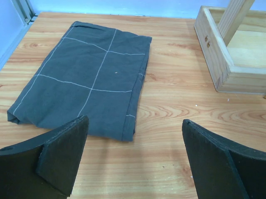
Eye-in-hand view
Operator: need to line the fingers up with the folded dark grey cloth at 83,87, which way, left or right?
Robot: left
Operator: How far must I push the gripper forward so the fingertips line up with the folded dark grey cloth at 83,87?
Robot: 96 millimeters
